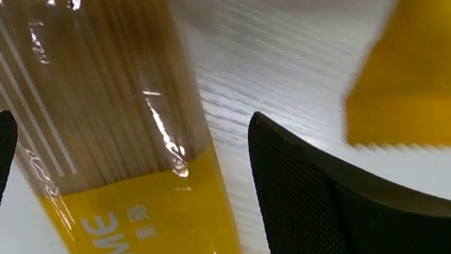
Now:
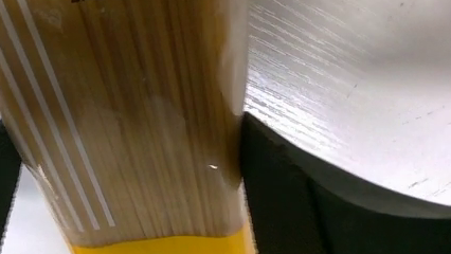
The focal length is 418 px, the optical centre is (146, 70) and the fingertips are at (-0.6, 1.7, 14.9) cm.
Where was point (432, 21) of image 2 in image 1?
out of view
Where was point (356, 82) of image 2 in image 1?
[272, 28]
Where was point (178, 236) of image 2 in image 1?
[135, 177]
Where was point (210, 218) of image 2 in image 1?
[160, 152]
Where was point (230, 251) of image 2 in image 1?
[185, 185]
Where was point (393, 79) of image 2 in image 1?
[304, 24]
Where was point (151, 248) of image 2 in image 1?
[114, 193]
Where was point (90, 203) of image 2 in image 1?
[52, 149]
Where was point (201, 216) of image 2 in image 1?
[152, 151]
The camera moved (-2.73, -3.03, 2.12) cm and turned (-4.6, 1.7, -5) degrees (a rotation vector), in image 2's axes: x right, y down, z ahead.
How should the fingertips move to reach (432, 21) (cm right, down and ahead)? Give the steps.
Same point in image 1: out of view, so can't triangulate
Estimated depth ≈ 13.6 cm
Right of the camera ≈ 9.5 cm
Down from the camera ≈ -1.6 cm
Offset = (right, down, depth) - fingertips = (9.5, -1.6, 13.6) - (-0.6, 1.7, 14.9) = (10.1, -3.3, -1.3) cm
Between the fingers? no
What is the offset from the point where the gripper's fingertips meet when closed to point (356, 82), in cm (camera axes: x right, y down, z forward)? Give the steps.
Same point in image 1: (272, 28)
Lens distortion: small
Without the rotation = (272, 28) rotated by (4.6, -1.7, 5) degrees = (264, 5)
Parallax in x = 264 - 356 = -92 px
Pixels from centre = 264 - 146 = 118 px
Depth = (focal length · move right - pixels from centre · move ahead) / parallax = (418 · (-2.73) - 118 · 2.12) / (-92) = (-1141.14 - 250.16) / (-92) = -1391.3 / (-92) = 15.1 cm
Right of the camera = (x - centre x) · depth / focal length = (356 - 146) · 15.1 / 418 = 7.6 cm
Down from the camera = (y - centre y) · depth / focal length = (82 - 70) · 15.1 / 418 = 0.4 cm
Offset = (right, down, depth) - fingertips = (7.6, 0.4, 15.1) - (-0.6, 1.7, 14.9) = (8.2, -1.3, 0.2) cm
Between the fingers? no
